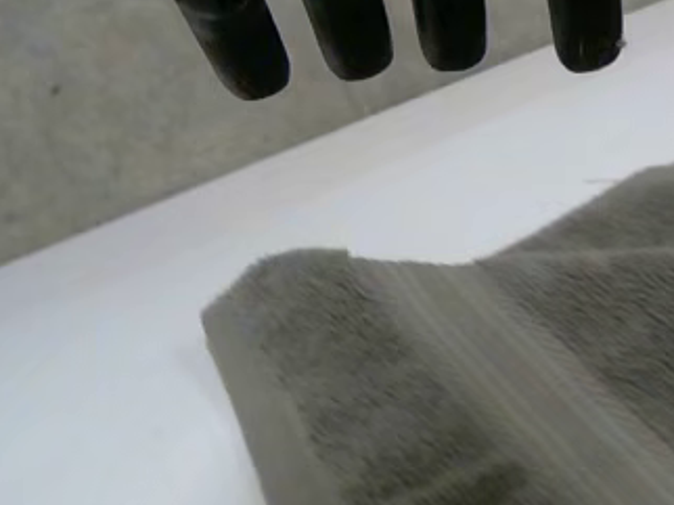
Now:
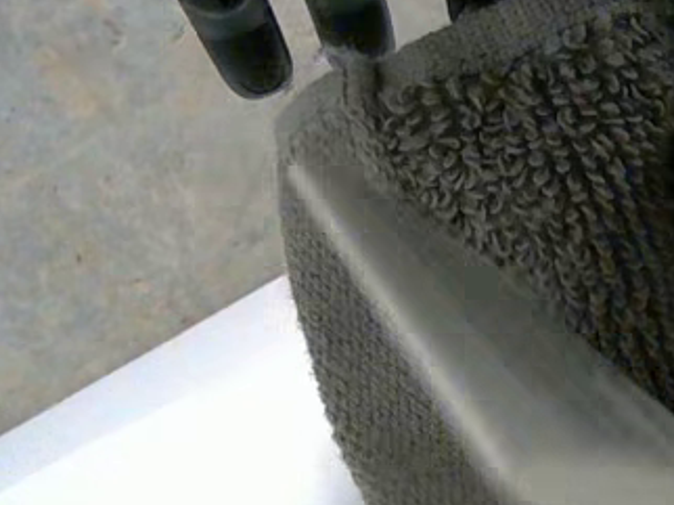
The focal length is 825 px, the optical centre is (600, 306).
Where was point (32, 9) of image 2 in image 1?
out of view
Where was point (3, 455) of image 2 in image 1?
out of view
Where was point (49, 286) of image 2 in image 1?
out of view
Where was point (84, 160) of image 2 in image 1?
out of view
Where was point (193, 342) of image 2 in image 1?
out of view
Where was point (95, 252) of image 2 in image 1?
out of view
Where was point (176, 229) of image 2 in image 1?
out of view
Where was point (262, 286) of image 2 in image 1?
[17, 259]
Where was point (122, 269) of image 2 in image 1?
out of view
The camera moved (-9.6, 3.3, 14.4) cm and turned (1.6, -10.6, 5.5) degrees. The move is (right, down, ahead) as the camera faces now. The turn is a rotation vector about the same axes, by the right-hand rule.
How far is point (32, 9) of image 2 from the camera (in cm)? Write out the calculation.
Match in image 1: out of view, so can't triangulate
Depth by eye: about 44.5 cm
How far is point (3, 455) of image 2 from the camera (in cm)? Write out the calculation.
Match in image 1: out of view, so can't triangulate
Depth by eye: about 45.2 cm
